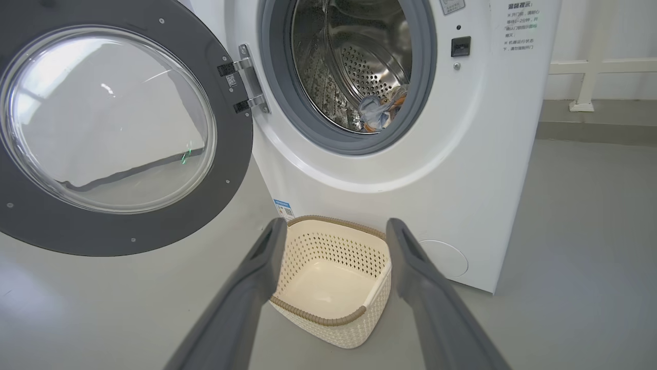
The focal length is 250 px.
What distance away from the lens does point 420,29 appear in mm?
321

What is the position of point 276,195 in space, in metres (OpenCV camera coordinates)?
(-0.153, 0.028, 0.735)

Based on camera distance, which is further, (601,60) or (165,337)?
(601,60)

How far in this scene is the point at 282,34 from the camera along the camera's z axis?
18.85 inches

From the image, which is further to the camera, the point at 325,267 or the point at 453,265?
the point at 325,267

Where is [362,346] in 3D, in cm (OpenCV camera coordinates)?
(6.1, 29.9, 46.3)

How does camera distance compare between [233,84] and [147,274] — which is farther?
[147,274]

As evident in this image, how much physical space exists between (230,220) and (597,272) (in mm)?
1030

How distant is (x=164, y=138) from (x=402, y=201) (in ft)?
1.49

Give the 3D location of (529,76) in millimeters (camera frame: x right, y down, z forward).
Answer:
(227, -125, 275)

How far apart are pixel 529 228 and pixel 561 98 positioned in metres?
0.67

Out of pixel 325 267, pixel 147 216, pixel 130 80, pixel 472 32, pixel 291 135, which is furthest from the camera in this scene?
pixel 325 267

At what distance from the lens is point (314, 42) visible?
0.68 meters

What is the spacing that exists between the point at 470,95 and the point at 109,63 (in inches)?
20.93

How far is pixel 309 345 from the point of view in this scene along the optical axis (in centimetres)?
48.9

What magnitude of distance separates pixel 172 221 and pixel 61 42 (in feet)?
1.07

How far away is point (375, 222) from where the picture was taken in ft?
1.82

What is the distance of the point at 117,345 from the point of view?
579 mm

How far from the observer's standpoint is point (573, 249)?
0.54 metres

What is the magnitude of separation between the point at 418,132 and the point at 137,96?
46.4 cm

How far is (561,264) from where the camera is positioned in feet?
1.69

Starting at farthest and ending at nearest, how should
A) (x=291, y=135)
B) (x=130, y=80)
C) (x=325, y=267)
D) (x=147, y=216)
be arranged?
(x=325, y=267)
(x=291, y=135)
(x=147, y=216)
(x=130, y=80)

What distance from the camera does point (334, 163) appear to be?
553mm
